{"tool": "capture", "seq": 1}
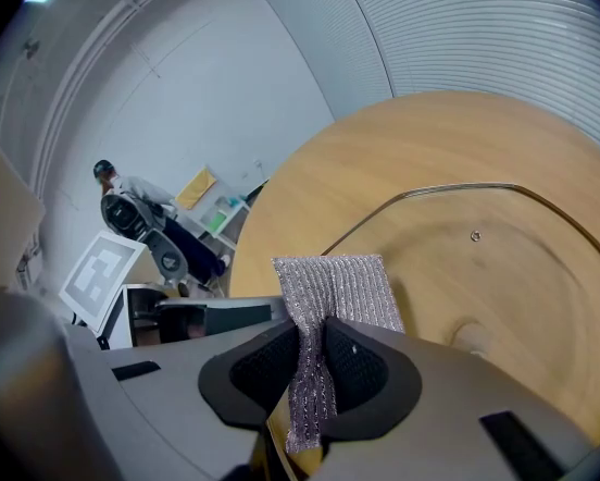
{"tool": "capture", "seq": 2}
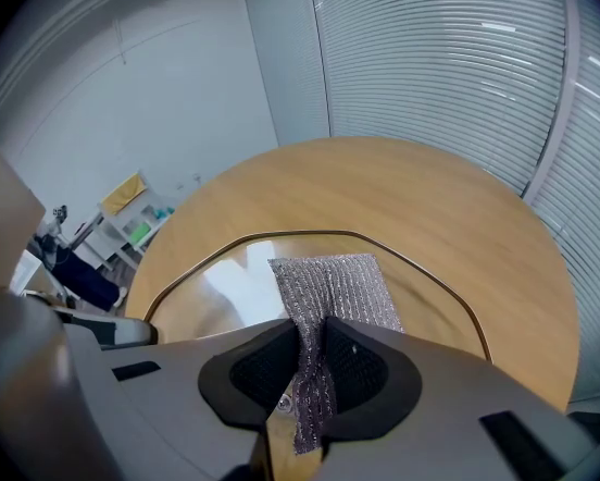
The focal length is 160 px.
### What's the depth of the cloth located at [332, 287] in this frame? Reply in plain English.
The camera is 112 millimetres from the cloth located at [332, 287].

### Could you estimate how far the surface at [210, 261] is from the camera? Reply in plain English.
259 millimetres, roughly.

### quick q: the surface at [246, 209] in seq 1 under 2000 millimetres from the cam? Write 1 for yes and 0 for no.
1

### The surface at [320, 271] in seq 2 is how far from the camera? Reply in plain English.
Estimated at 115 millimetres.

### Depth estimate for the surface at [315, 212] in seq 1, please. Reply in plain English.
Depth: 299 millimetres.

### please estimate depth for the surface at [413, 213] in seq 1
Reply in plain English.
Its depth is about 193 millimetres.

